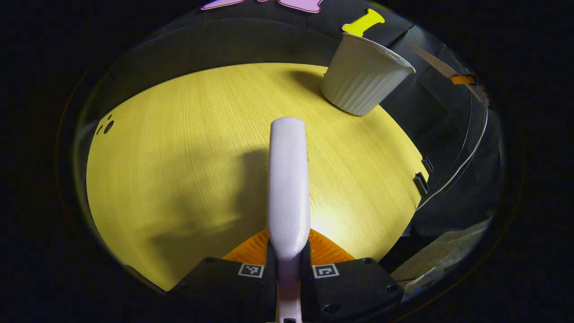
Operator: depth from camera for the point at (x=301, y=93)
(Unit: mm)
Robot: Somewhere near 316 millimetres.
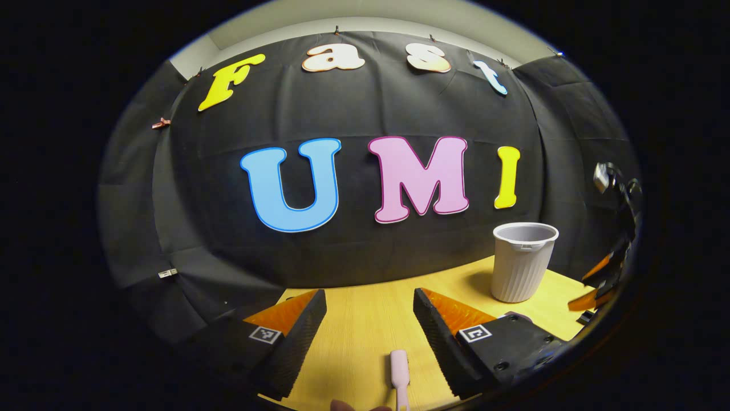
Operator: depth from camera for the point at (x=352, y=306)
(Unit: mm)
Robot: Somewhere near 546 millimetres.
